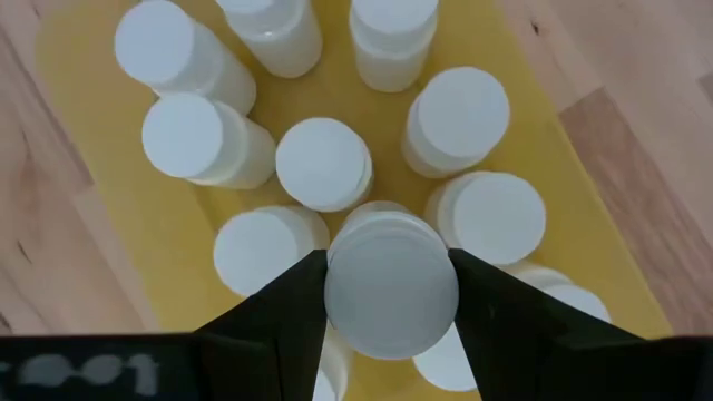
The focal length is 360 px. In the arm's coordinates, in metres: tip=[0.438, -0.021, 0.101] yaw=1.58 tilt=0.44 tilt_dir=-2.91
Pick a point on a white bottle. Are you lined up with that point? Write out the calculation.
White bottle: pixel (174, 56)
Going straight down, the gripper lands at: (392, 267)
Gap right in the picture ~ -0.088 m
Gap up in the picture ~ 0.083 m
Picture right, in the arm's axes = (cos(yaw), sin(yaw)) = (cos(1.58), sin(1.58)) = (-0.009, 1.000)
Picture up, in the arm's axes = (-sin(yaw), cos(yaw)) = (-1.000, -0.009)
Move = gap right * picture right + gap up * picture up = -0.088 * (-0.009, 1.000) + 0.083 * (-1.000, -0.009) = (-0.082, -0.089) m
Goal = tip + move = (0.438, -0.021) + (-0.082, -0.089) = (0.356, -0.110) m
Distance to move = sqrt((-0.082)**2 + (-0.089)**2) = 0.121 m
Lined up (within 0.02 m)? 0.121 >= 0.02, so no
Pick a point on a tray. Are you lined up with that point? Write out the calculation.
Tray: pixel (169, 213)
Going straight down, the gripper lands at: (392, 267)
Gap right in the picture ~ -0.138 m
Gap up in the picture ~ 0.023 m
Picture right, in the arm's axes = (cos(yaw), sin(yaw)) = (cos(1.58), sin(1.58)) = (-0.009, 1.000)
Picture up, in the arm's axes = (-sin(yaw), cos(yaw)) = (-1.000, -0.009)
Move = gap right * picture right + gap up * picture up = -0.138 * (-0.009, 1.000) + 0.023 * (-1.000, -0.009) = (-0.022, -0.138) m
Goal = tip + move = (0.438, -0.021) + (-0.022, -0.138) = (0.416, -0.159) m
Distance to move = sqrt((-0.022)**2 + (-0.138)**2) = 0.140 m
Lined up (within 0.02 m)? 0.140 >= 0.02, so no
